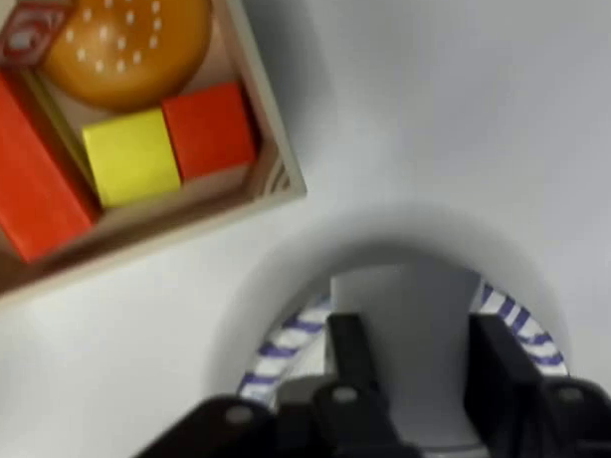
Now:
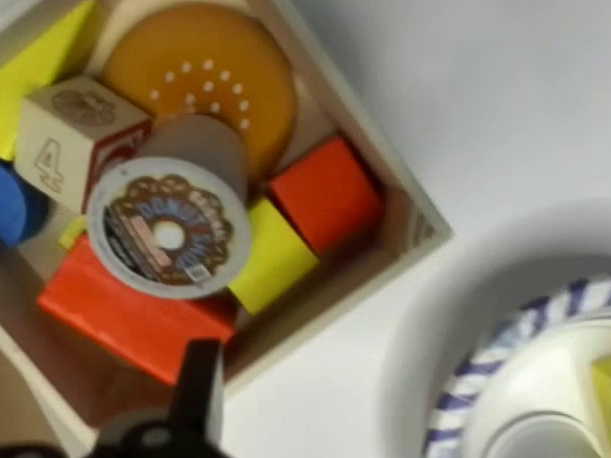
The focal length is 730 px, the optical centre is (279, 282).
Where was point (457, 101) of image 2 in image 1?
[350, 84]
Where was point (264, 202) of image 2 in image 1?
[154, 115]
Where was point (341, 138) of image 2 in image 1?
[238, 85]
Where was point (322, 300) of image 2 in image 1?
[180, 219]
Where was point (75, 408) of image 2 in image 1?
out of view
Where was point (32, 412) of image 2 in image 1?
out of view
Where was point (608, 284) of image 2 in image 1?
hidden
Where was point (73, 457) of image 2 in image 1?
out of view
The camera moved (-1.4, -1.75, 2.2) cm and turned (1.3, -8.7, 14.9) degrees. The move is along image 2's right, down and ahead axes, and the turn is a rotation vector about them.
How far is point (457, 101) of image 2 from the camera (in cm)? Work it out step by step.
Match in image 1: (350, 84)
Lens distortion: small
With the camera's turn undone = (350, 84) rotated by (-1.3, 8.7, -14.9) degrees = (410, 71)
Shift in x = 410 − 457 = -47 px
Pixels from centre = 410 − 279 = 131 px
Depth = (focal length × move right − pixels from centre × move ahead) ÷ shift = (730 × (-1.4) − 131 × 2.2) ÷ (-47) = (-1022 − 288.2) ÷ (-47) = -1310.2 ÷ (-47) = 27.9 cm
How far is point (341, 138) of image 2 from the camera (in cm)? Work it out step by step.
Match in image 1: (238, 85)
Lens distortion: small
With the camera's turn undone = (238, 85) rotated by (-1.3, 8.7, -14.9) degrees = (301, 106)
Shift in x = 301 − 341 = -40 px
Pixels from centre = 301 − 279 = 22 px
Depth = (focal length × move right − pixels from centre × move ahead) ÷ shift = (730 × (-1.4) − 22 × 2.2) ÷ (-40) = (-1022 − 48.4) ÷ (-40) = -1070.4 ÷ (-40) = 26.8 cm
